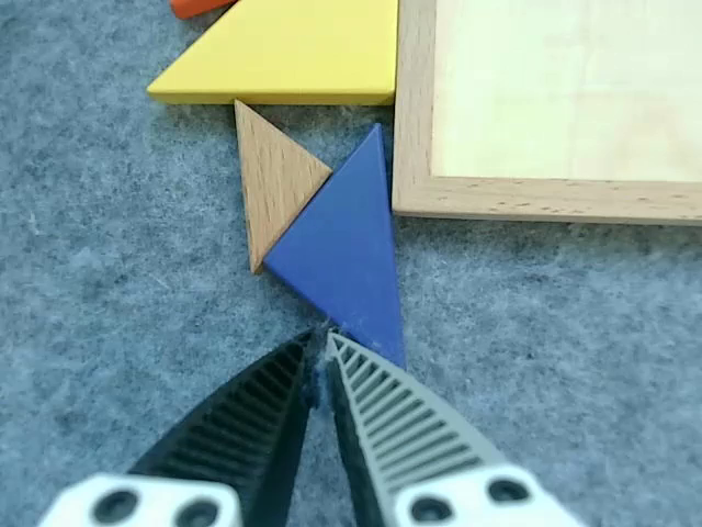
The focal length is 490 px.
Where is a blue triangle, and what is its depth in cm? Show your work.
Location: (335, 255)
Edges: (264, 258), (393, 245)
Size in pixels = sqrt((393 - 264)^2 + (258 - 245)^2) = 130 px
Physical size: about 3.3 cm
Distance = focal length * physical size / size in pixels = 490 * 3.3 / 130 = 12.4 cm
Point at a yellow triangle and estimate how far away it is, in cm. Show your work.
Location: (271, 52)
Edges: (185, 52), (395, 52)
Size in pixels = 395 - 185 = 210 px
Physical size: about 5.7 cm
Distance = focal length * physical size / size in pixels = 490 * 5.7 / 210 = 13.3 cm
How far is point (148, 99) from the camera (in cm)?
14.4
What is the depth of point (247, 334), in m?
0.136
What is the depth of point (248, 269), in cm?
13.8
